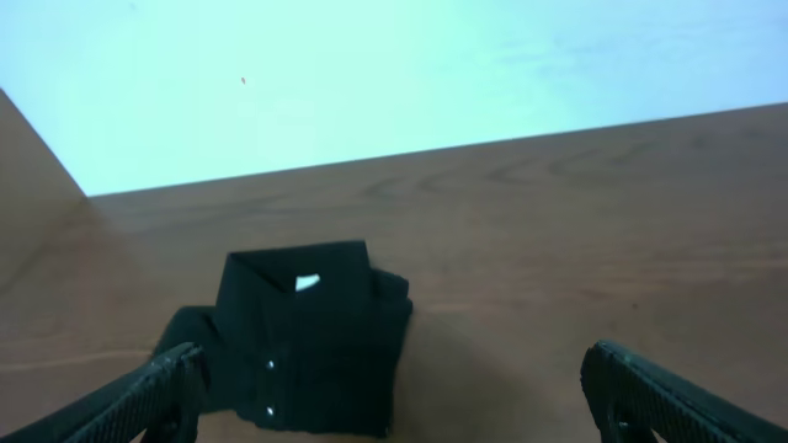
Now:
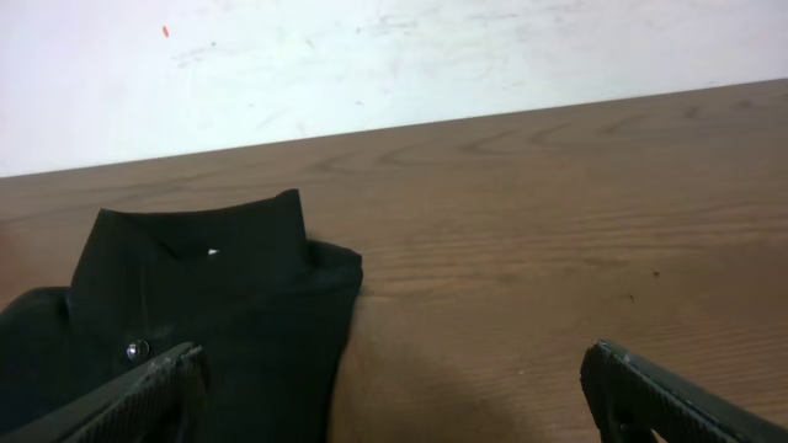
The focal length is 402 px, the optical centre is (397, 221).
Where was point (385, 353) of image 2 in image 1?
[428, 361]
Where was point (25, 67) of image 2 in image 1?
[135, 110]
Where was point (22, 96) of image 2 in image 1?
[132, 132]
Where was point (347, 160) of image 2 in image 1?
[392, 185]
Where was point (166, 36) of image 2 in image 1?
[244, 84]
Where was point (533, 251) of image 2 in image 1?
[542, 280]
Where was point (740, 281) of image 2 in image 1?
[700, 313]
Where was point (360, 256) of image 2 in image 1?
[407, 282]
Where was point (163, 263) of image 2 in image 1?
[275, 297]
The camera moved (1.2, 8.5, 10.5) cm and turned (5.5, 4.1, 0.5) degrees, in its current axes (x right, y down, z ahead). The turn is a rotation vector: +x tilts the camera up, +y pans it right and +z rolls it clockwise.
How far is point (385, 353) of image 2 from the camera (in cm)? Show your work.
In image 1: (428, 361)
Lens distortion: small
With the camera's turn undone = (428, 361) rotated by (-5.5, -4.1, -0.5) degrees = (401, 405)
Shift in y = 405 - 353 = 52 px
Pixels from centre = 405 - 221 = 184 px
Depth = (focal length · move down - pixels from centre · move ahead) / shift = (402 · 8.5 - 184 · 10.5) / 52 = (3417 - 1932) / 52 = 1485 / 52 = 28.6 cm
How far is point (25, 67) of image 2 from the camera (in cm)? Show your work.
In image 1: (135, 110)
Lens distortion: small
With the camera's turn undone = (135, 110) rotated by (-5.5, -4.1, -0.5) degrees = (98, 149)
Shift in y = 149 - 67 = 82 px
Pixels from centre = 149 - 221 = -72 px
Depth = (focal length · move down - pixels from centre · move ahead) / shift = (402 · 8.5 - (-72) · 10.5) / 82 = (3417 - (-756)) / 82 = 4173 / 82 = 50.9 cm
